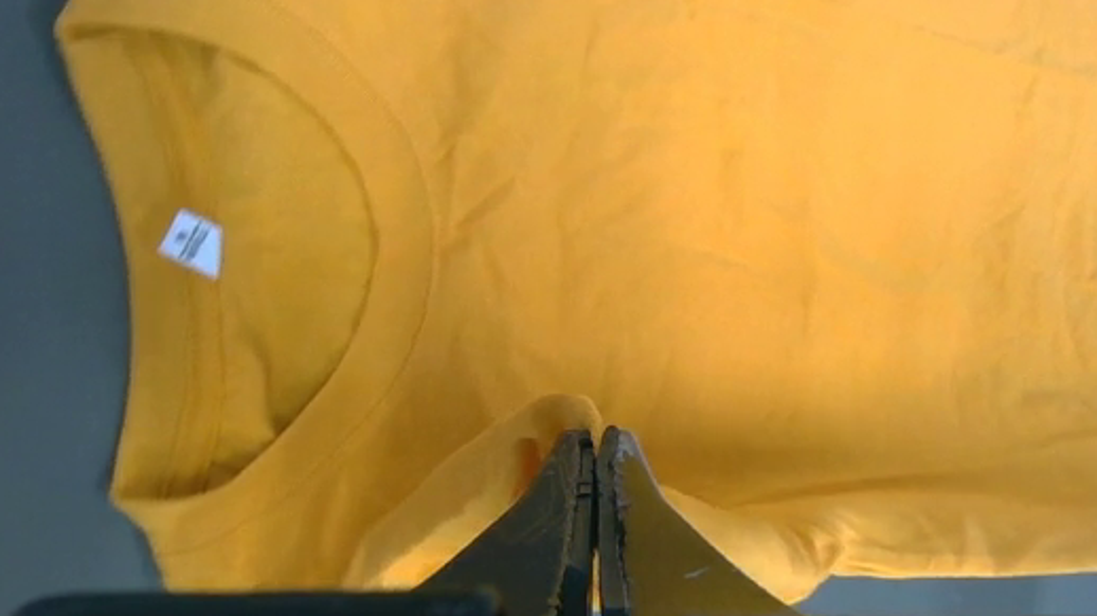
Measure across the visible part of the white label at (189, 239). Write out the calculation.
Physical span ≈ 1.6 cm
Edge pixels: (168, 229), (221, 255)
Span in the image = √((221 − 168)² + (255 − 229)²) = 59 px
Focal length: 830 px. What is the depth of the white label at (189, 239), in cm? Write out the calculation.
Distance = focal length × physical span / span in the image = 830 × 1.6 / 59 = 22.5 cm
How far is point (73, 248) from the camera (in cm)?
23.7
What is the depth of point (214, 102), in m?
0.245
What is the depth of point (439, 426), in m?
0.295
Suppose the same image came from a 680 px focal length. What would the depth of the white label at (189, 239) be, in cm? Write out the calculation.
Distance = focal length × physical span / span in the image = 680 × 1.6 / 59 = 18.4 cm
